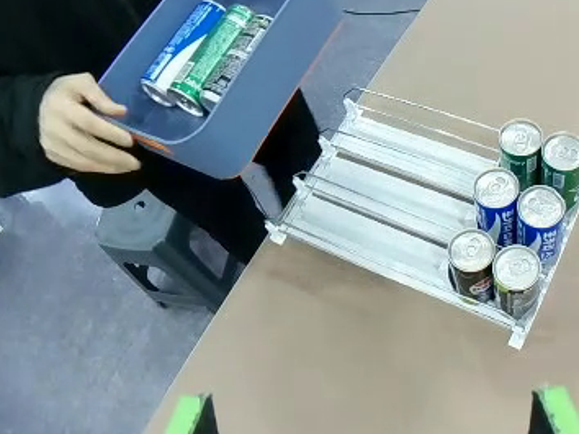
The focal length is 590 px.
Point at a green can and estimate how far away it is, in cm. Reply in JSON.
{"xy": [203, 63], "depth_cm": 67.0}
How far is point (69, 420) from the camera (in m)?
1.734
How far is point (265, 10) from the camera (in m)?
0.758
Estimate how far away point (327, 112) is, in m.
2.102
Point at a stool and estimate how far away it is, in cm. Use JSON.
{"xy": [141, 231], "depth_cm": 147.9}
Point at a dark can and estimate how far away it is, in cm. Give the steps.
Position in the image: (473, 248)
Opposite edges: (450, 266), (491, 266)
Span in pixels = 491 - 450 = 41 px
Actual span ~ 4.4 cm
Distance from the camera = focal length * actual span / span in pixels = 590 * 4.4 / 41 = 63.3 cm
